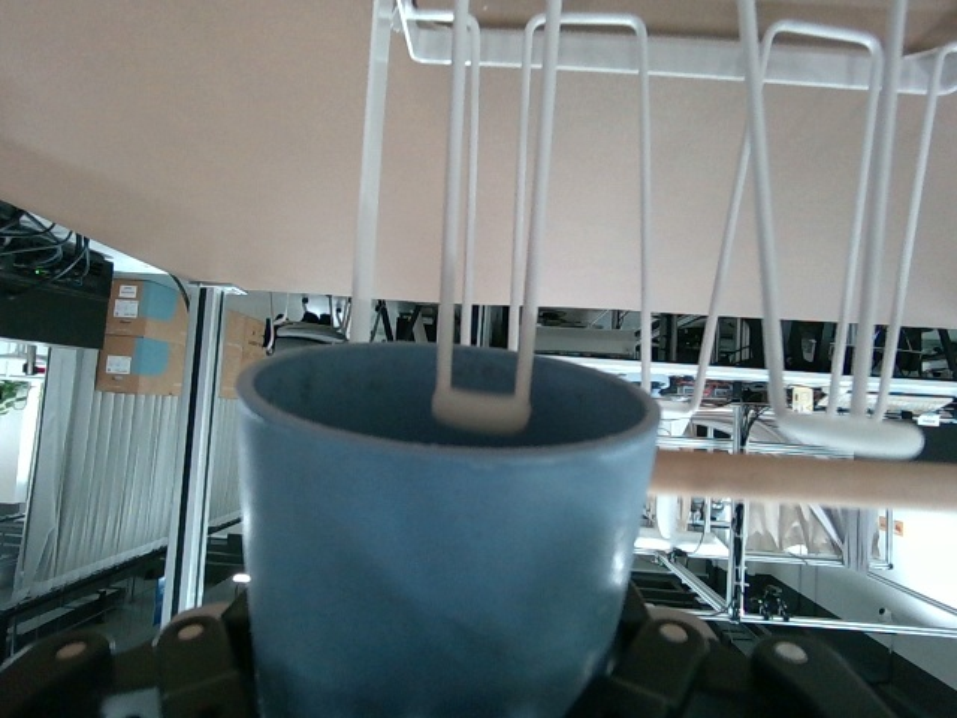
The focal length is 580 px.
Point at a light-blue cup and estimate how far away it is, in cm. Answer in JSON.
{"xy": [437, 567], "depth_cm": 7.9}
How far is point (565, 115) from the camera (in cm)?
30.7
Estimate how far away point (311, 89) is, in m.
0.30
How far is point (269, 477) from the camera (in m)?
0.08
